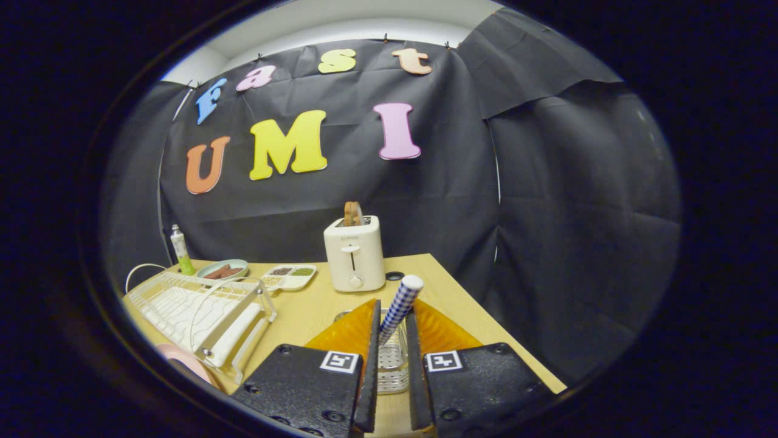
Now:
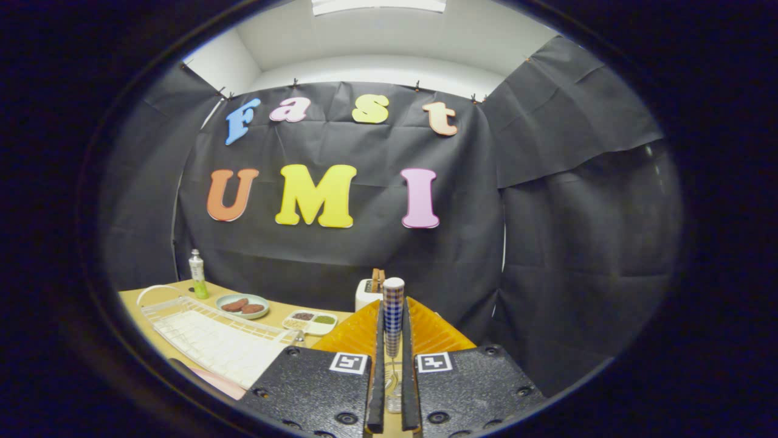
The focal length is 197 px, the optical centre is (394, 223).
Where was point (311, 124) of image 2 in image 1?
[277, 84]
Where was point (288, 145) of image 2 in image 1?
[256, 107]
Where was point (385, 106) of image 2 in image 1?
[352, 56]
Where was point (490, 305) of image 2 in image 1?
[491, 245]
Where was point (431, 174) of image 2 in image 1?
[407, 107]
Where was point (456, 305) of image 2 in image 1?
[453, 246]
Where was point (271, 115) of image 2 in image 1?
[237, 87]
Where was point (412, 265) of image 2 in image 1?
[397, 202]
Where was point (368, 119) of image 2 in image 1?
[335, 69]
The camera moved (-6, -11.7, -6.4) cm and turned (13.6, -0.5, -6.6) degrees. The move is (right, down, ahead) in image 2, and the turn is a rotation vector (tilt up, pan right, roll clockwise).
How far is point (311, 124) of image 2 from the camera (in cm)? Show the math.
Same point in image 1: (277, 84)
Lens distortion: too large to triangulate
Depth by eye ≈ 82.6 cm
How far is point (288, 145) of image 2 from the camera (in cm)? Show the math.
Same point in image 1: (256, 107)
Lens distortion: too large to triangulate
Depth by eye ≈ 78.9 cm
